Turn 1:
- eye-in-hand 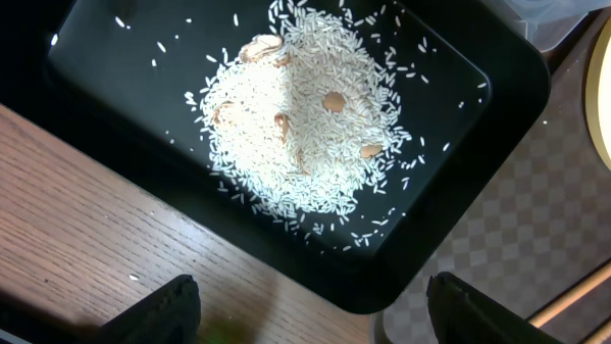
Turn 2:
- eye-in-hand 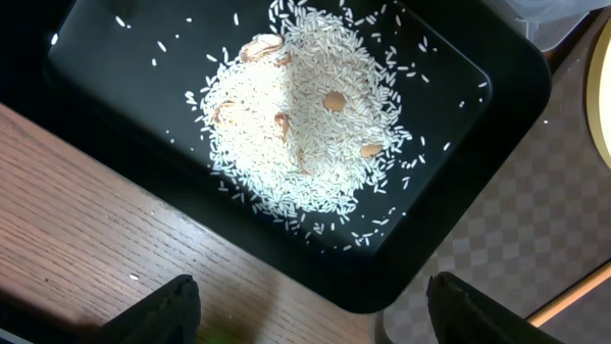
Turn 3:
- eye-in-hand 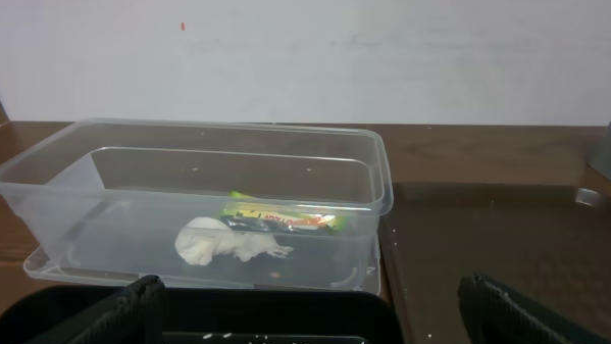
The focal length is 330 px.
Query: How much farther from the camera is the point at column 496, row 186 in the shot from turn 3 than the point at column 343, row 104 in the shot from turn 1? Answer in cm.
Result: 20.2 centimeters
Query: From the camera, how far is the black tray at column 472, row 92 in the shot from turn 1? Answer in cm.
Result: 22.0 centimeters
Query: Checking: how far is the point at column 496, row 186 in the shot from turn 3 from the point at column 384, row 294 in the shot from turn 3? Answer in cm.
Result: 23.7 centimeters
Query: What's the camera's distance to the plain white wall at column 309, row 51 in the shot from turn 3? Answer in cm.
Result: 53.7 centimeters
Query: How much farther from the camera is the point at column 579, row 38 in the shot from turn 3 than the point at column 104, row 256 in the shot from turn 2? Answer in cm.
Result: 29.6 centimeters
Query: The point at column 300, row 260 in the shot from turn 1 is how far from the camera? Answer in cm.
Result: 22.3 centimeters
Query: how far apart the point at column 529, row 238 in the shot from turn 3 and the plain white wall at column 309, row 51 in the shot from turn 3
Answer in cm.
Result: 40.2 centimeters
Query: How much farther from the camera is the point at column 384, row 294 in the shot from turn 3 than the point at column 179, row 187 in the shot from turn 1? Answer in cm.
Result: 7.7 centimeters
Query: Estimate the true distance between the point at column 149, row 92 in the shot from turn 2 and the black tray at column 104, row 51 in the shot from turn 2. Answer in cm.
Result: 3.5 centimeters
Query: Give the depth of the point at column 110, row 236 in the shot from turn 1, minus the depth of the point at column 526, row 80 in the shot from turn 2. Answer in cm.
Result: 3.4 centimeters
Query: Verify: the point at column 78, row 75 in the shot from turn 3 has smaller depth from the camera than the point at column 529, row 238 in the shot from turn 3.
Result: No
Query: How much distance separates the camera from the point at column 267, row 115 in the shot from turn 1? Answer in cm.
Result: 21.3 centimeters
